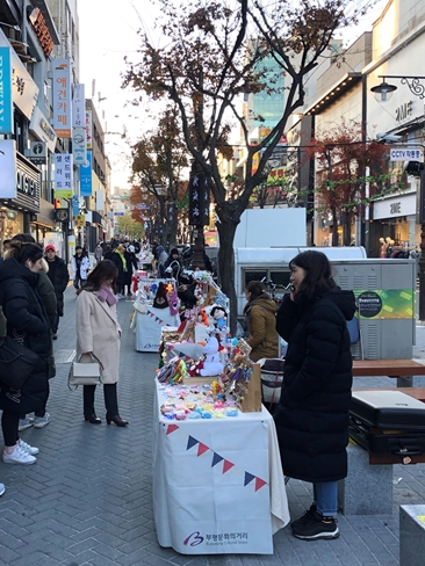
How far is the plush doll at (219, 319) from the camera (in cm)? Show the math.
Endpoints: (219, 305), (219, 330)
True size ≈ 25.0 cm
Size in pixels = 330 − 305 = 25 px
Focal length ≈ 580 px
Depth = focal length × true size / size in pixels = 580 × 25.0 / 25 = 580.0 cm
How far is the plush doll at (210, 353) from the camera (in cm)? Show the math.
Endpoints: (214, 334), (207, 376)
True size ≈ 35.1 cm
Size in pixels = √((214 − 207)² + (376 − 334)²) = 43 px
Depth = focal length × true size / size in pixels = 580 × 35.1 / 43 = 473.4 cm
